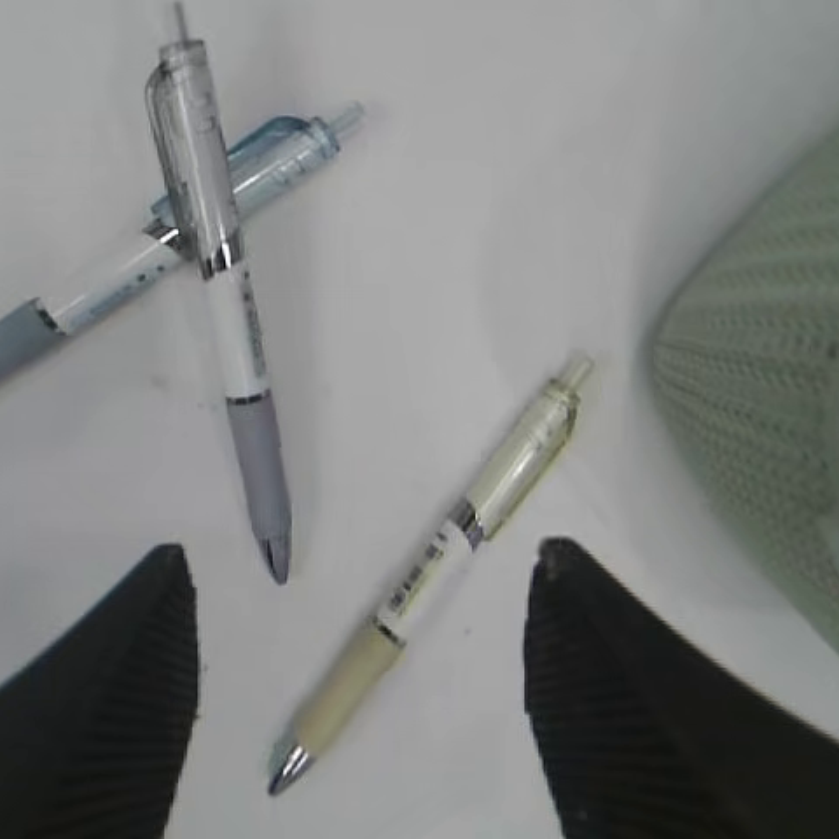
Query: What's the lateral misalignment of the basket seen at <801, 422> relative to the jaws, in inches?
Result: 3.6 in to the right.
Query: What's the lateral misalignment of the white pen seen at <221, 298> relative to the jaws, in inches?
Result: 1.3 in to the left.
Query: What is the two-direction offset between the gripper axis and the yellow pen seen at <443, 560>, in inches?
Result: Go 1.0 in to the right and 2.8 in down.
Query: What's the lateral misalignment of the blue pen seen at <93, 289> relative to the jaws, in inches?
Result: 2.5 in to the left.
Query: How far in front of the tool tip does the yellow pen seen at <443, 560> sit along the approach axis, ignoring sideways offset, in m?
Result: About 0.099 m, forward only.
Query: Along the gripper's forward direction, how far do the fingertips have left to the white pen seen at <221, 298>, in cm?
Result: Looks like 10.4 cm.
